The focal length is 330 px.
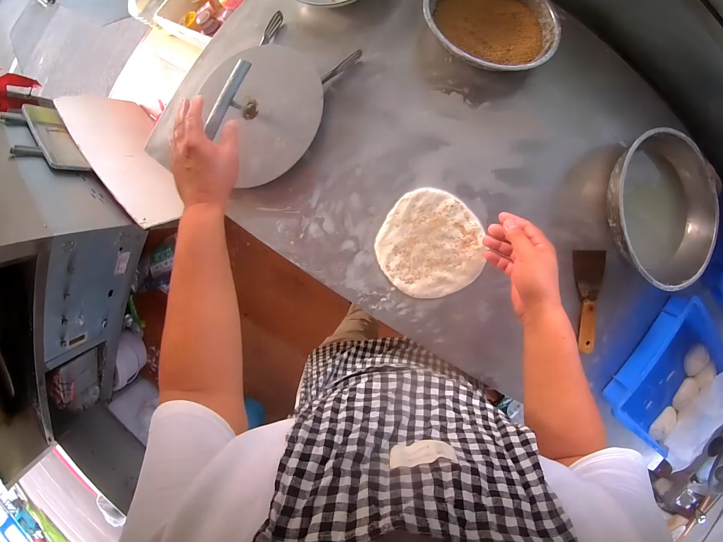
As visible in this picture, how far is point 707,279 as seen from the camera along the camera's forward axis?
462mm

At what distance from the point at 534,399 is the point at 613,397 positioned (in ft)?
1.011

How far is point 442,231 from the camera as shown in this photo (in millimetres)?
497

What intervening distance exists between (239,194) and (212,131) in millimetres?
139

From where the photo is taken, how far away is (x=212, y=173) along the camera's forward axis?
352 millimetres

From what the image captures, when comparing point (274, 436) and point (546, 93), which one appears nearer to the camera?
point (274, 436)

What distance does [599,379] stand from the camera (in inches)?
20.55

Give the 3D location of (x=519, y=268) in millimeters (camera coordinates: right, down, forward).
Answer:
(190, -3, 369)

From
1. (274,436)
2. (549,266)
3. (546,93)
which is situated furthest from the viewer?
(546,93)

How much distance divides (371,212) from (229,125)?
0.252 m

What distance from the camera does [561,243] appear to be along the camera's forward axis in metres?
0.488

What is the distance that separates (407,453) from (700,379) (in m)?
0.865

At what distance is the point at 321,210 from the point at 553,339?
38.5cm

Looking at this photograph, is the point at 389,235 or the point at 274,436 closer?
the point at 274,436

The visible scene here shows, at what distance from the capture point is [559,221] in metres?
0.483

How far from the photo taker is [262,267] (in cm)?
150.2

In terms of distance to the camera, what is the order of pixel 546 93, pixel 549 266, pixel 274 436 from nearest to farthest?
1. pixel 274 436
2. pixel 549 266
3. pixel 546 93

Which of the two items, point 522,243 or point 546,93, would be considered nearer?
point 522,243

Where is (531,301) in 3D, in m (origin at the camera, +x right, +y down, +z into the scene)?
(0.202, 0.037, 0.359)

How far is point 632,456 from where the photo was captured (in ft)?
0.746

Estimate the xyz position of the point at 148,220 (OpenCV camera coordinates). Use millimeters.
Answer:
(-641, -147, 834)

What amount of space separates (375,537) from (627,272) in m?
0.613

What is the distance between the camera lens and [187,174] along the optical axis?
1.144 ft
